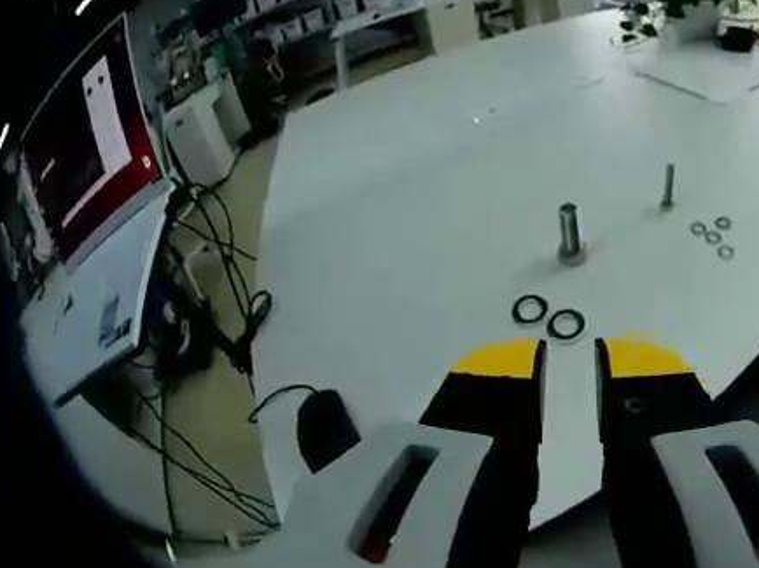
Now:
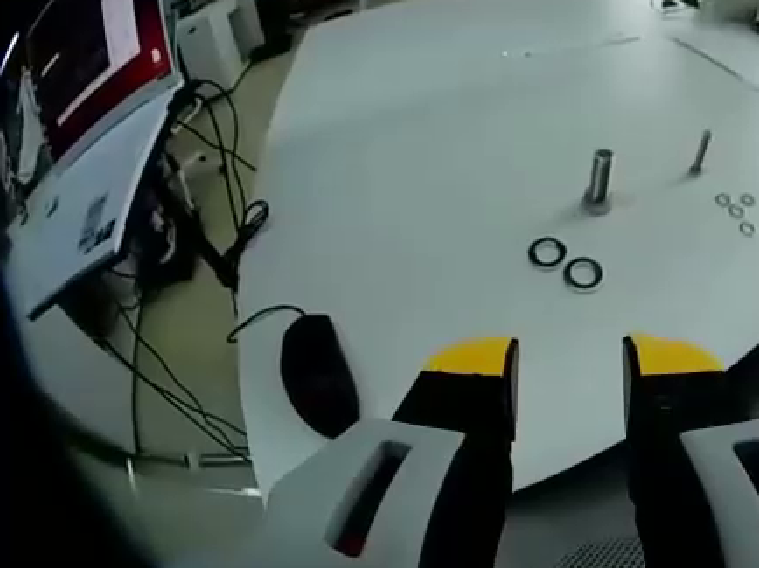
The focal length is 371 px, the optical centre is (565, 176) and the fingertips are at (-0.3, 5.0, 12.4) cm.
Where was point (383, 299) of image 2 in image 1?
[384, 370]
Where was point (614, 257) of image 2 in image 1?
[595, 304]
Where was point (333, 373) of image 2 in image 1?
[346, 441]
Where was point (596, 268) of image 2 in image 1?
[578, 318]
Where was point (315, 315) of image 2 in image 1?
[325, 391]
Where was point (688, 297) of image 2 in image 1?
[672, 330]
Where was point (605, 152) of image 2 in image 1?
[570, 207]
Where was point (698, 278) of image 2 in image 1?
[681, 310]
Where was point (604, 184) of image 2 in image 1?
[575, 236]
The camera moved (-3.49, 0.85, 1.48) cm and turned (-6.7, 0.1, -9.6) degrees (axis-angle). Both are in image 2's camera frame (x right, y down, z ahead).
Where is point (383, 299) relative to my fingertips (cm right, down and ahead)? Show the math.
Same point in image 1: (384, 370)
Lens distortion: too large to triangulate
Depth by eye ≈ 29.0 cm
Right of the camera ≈ -16.2 cm
Down from the camera ≈ 11.0 cm
From the fingertips = (right, down, depth) - fingertips = (-16.2, 11.0, 29.0) - (-0.3, 5.0, 12.4) = (-15.9, 6.0, 16.6) cm
Between the fingers? no
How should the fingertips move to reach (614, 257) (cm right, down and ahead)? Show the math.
Same point in image 1: (595, 304)
Lens distortion: small
Corrected for the turn = (595, 304) rotated by (6.7, -0.1, 9.6) degrees = (576, 260)
Disparity in x = 576 - 614 = -38 px
Pixels from centre = 576 - 565 = 11 px
Depth = (focal length × move right - pixels from centre × move ahead) / disparity = (371 × (-3.49) - 11 × 1.48) / (-38) = (-1294.79 - 16.28) / (-38) = -1311.07 / (-38) = 34.5 cm
Right of the camera ≈ 4.7 cm
Down from the camera ≈ 7.7 cm
From the fingertips = (right, down, depth) - fingertips = (4.7, 7.7, 34.5) - (-0.3, 5.0, 12.4) = (5.0, 2.7, 22.1) cm
Between the fingers? no
